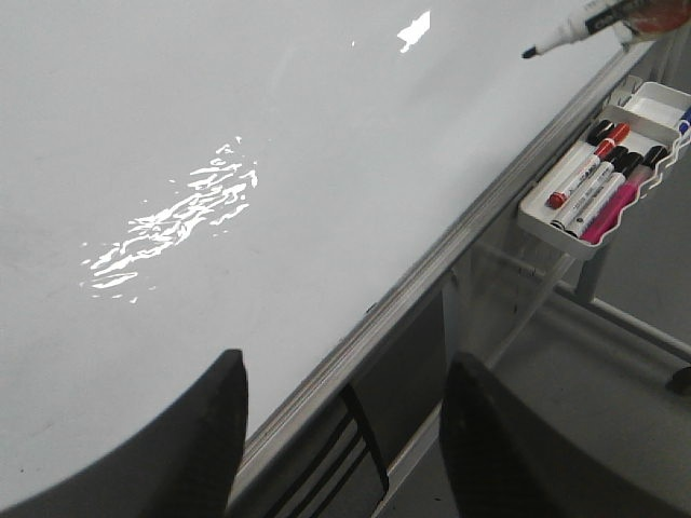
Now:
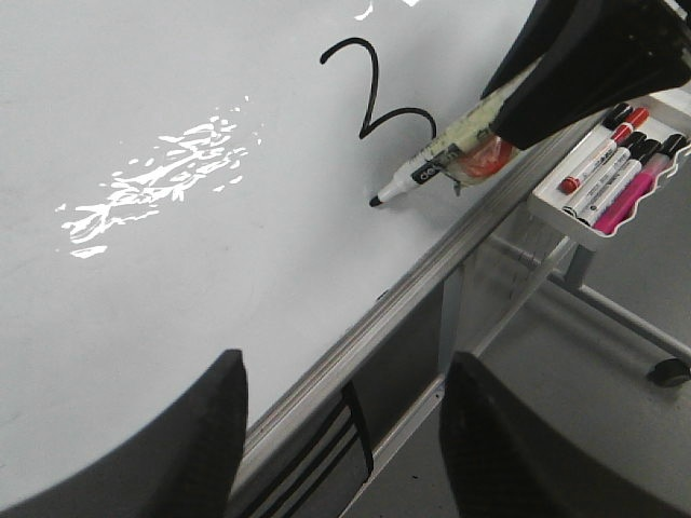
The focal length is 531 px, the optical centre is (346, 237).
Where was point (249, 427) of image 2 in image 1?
[253, 431]
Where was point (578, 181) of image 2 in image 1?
[564, 196]
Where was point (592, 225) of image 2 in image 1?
[579, 236]
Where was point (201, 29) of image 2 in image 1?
[197, 86]
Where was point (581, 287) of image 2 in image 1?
[592, 300]
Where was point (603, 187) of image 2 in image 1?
[588, 200]
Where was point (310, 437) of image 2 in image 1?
[319, 449]
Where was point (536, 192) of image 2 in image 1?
[524, 208]
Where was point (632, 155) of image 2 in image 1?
[615, 169]
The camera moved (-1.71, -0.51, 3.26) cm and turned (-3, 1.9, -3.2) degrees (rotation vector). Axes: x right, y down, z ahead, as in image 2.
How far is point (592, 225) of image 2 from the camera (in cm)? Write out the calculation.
In image 1: (579, 236)
Lens distortion: small
Without the rotation = (579, 236) rotated by (3, -1.9, 3.2) degrees = (559, 221)
Parallax in x = 559 − 592 = -33 px
Pixels from centre = 559 − 346 = 213 px
Depth = (focal length × move right − pixels from centre × move ahead) / parallax = (531 × (-1.71) − 213 × 3.26) / (-33) = (-908.01 − 694.38) / (-33) = -1602.39 / (-33) = 48.6 cm
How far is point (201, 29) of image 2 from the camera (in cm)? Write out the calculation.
In image 1: (197, 86)
Lens distortion: small
Without the rotation = (197, 86) rotated by (3, -1.9, 3.2) degrees = (185, 45)
Parallax in x = 185 − 201 = -16 px
Pixels from centre = 185 − 346 = -161 px
Depth = (focal length × move right − pixels from centre × move ahead) / parallax = (531 × (-1.71) − (-161) × 3.26) / (-16) = (-908.01 − (-524.86)) / (-16) = -383.15 / (-16) = 23.9 cm
